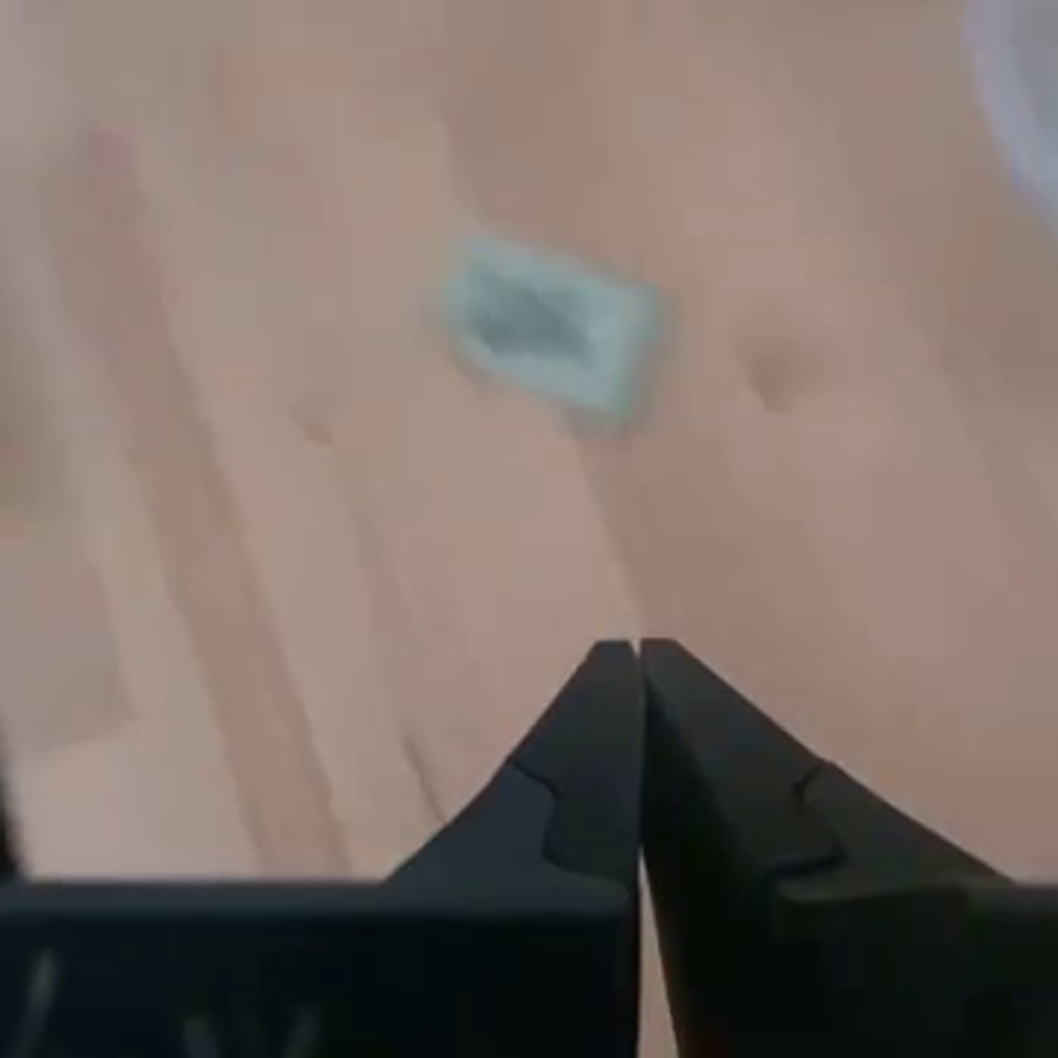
the pale green packet at pixel 556,324 real-world length (inches)	2.4
width of the pale green packet at pixel 556,324 (inches)	1.5
